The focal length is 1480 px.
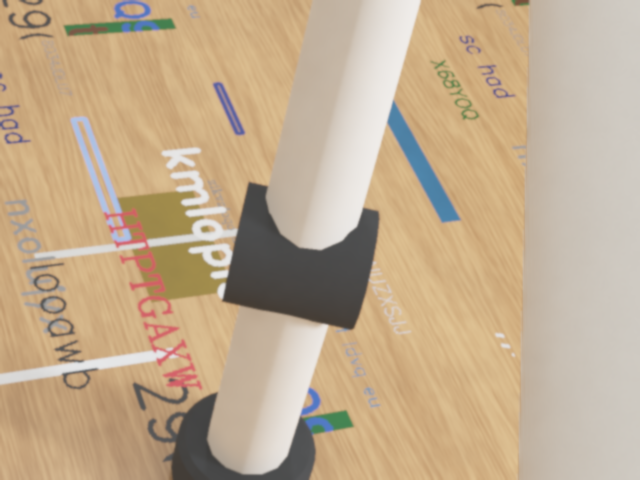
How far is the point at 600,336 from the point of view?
0.756 ft

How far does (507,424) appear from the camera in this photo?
92.8 cm

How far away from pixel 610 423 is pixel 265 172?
0.828 meters

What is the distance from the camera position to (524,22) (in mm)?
1233

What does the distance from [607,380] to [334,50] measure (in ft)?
1.426

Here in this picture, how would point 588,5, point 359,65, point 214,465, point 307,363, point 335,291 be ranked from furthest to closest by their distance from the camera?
point 214,465
point 307,363
point 335,291
point 359,65
point 588,5

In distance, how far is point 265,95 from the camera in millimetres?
1101

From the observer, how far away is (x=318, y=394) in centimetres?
91.4

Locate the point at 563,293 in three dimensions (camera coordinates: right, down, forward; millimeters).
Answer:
(39, 9, 239)

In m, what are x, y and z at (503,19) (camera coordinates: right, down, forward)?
(0.153, -0.184, 1.230)

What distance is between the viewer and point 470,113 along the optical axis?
1135 millimetres

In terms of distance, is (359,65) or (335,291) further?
(335,291)

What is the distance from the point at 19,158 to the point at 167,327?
173 millimetres

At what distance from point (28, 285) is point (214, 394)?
6.09 inches

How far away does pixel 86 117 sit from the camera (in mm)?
1045

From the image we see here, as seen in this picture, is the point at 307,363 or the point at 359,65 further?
the point at 307,363

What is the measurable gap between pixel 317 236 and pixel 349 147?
1.95 inches

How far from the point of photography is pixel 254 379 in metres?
0.763

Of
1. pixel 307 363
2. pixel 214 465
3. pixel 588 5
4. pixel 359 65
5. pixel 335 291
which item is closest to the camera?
pixel 588 5

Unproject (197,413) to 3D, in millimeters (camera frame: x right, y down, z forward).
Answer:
(-70, 99, 841)

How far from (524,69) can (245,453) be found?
502 millimetres

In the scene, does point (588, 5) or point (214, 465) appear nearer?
point (588, 5)

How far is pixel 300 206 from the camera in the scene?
2.256 feet
